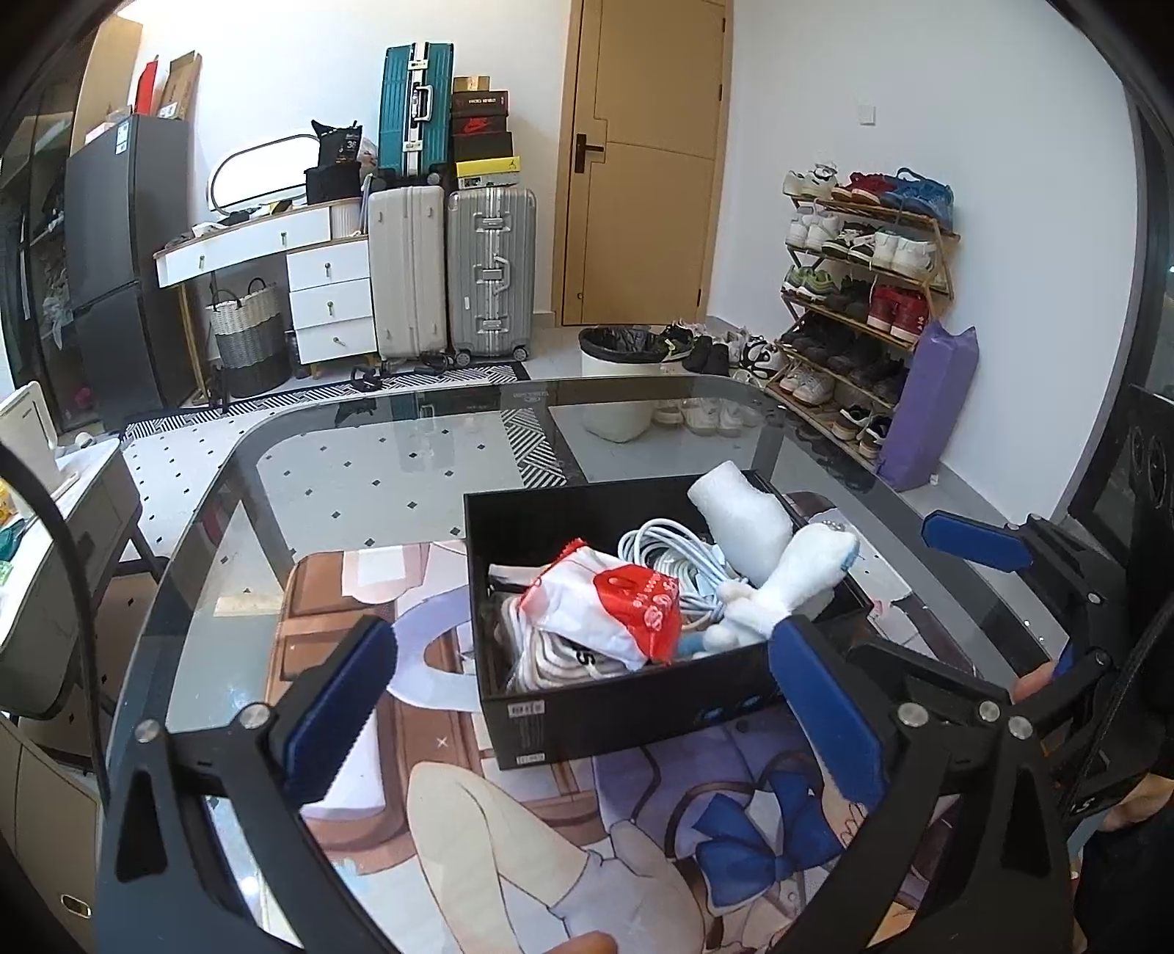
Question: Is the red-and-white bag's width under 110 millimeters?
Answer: Yes

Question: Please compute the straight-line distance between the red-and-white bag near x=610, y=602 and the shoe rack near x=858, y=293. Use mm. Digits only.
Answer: 1673

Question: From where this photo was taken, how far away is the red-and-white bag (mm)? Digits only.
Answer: 166

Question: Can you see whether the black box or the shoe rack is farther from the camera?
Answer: shoe rack

